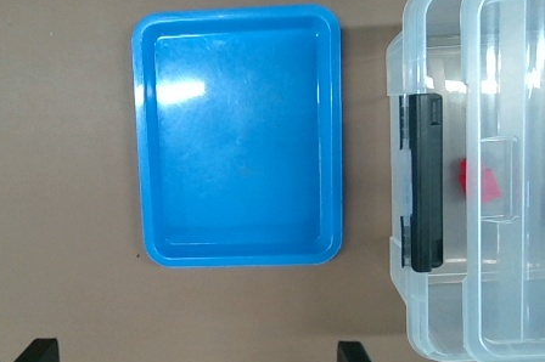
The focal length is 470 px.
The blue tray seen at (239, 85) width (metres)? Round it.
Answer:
About 0.26 metres.
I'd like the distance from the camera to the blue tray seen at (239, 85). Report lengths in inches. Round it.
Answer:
About 25 inches.
